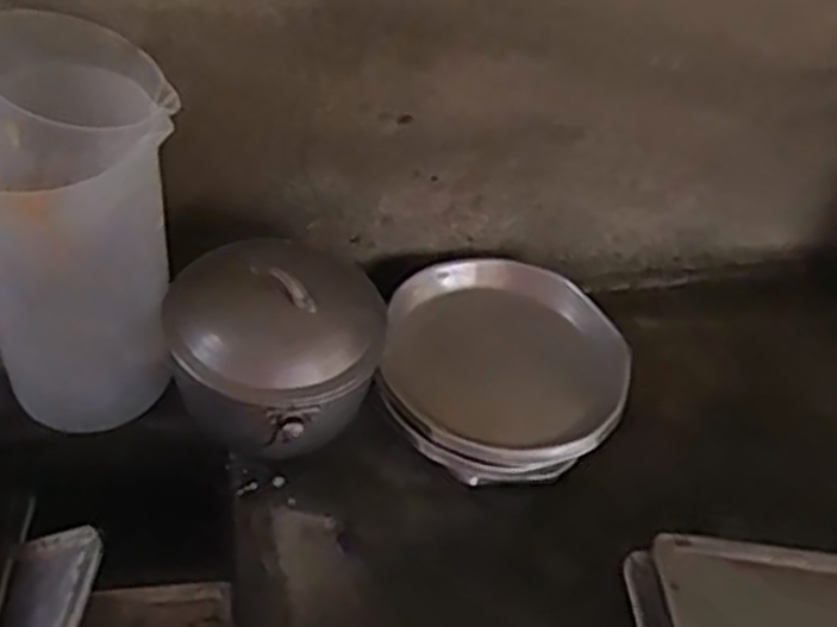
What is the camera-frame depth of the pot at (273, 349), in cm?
68.8
